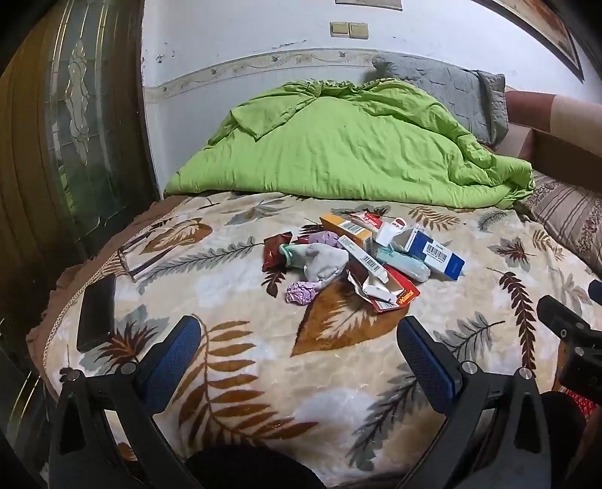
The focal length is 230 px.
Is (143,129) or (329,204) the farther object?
(143,129)

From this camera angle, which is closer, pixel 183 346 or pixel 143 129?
pixel 183 346

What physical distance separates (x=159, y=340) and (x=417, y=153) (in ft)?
2.645

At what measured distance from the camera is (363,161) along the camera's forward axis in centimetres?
63.6

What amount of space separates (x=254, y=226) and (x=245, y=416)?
34.6 centimetres

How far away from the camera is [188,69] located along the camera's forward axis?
0.779 meters

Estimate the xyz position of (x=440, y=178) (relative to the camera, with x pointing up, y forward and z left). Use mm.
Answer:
(231, 619, -453)

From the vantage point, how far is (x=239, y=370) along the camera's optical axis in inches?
7.63

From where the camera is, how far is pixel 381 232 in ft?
1.060

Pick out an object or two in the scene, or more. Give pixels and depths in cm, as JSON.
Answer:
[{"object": "grey sock", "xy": [323, 263], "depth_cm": 27.9}, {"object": "crumpled purple paper", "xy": [301, 293], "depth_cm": 27.8}, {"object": "green duvet", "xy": [338, 151], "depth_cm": 63.2}, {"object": "leaf-patterned bed cover", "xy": [233, 357], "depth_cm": 20.6}, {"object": "grey pillow", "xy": [451, 94], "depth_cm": 64.3}, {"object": "red wrapper", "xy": [406, 289], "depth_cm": 26.4}]

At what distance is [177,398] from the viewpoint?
0.164 metres

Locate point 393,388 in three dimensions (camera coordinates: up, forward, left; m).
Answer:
(-0.125, 0.171, -0.085)

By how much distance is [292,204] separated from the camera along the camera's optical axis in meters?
0.578

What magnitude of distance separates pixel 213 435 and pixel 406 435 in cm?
16.2

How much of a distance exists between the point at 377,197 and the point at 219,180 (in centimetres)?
45.1

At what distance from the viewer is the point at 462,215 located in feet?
1.656

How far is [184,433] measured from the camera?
5.29 inches

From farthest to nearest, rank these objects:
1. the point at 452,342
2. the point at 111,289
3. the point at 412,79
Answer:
the point at 412,79, the point at 111,289, the point at 452,342
